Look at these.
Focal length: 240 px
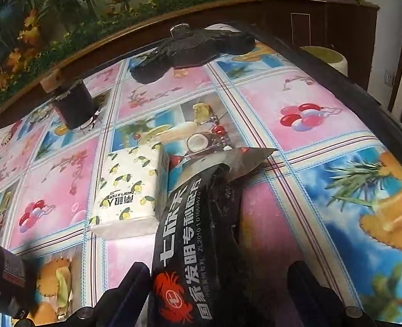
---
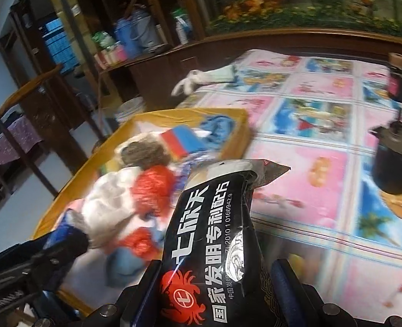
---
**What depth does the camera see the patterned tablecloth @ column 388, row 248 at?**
approximately 15.6 cm

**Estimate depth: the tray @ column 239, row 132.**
approximately 30.1 cm

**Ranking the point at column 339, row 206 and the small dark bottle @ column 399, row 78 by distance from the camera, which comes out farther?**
the small dark bottle @ column 399, row 78

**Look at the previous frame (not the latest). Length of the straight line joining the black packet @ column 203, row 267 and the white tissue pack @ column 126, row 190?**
approximately 9.2 cm

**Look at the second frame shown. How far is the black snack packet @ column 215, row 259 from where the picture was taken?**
approximately 9.2 cm

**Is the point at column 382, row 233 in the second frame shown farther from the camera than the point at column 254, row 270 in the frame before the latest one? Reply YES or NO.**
YES

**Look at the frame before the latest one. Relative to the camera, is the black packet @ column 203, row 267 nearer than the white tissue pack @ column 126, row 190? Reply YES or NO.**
YES

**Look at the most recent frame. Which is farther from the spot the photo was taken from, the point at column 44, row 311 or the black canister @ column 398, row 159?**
the point at column 44, row 311

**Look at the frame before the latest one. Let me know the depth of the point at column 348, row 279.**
approximately 10.2 cm

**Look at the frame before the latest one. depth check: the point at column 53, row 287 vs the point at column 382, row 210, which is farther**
the point at column 53, row 287

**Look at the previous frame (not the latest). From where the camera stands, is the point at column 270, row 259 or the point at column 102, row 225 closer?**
the point at column 270, row 259

